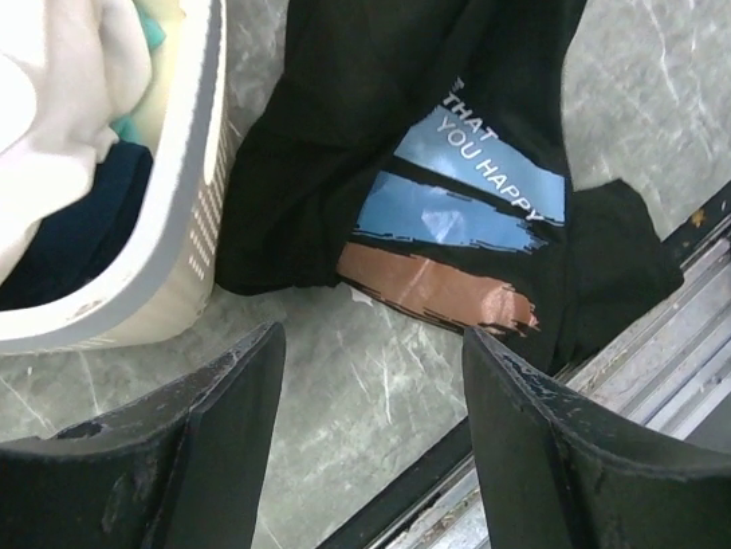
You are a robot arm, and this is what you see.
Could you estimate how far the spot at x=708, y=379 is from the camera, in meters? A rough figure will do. 0.40 m
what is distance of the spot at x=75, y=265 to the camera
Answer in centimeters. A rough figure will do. 27 cm
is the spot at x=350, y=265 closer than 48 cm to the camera yes
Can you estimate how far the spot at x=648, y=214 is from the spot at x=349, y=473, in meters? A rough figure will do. 0.29 m
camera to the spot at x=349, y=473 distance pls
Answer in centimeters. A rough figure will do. 35 cm
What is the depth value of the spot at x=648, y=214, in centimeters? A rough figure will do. 40 cm
